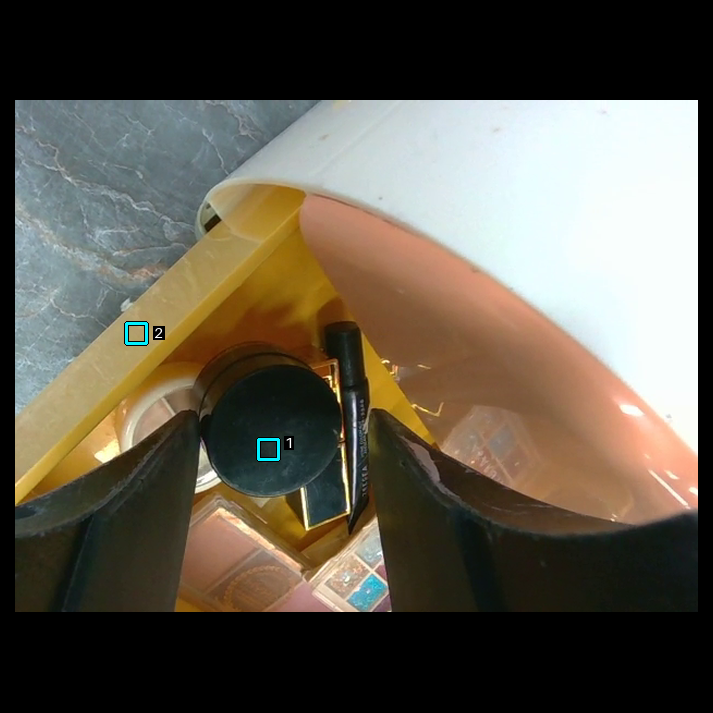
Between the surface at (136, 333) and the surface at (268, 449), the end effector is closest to the surface at (268, 449).
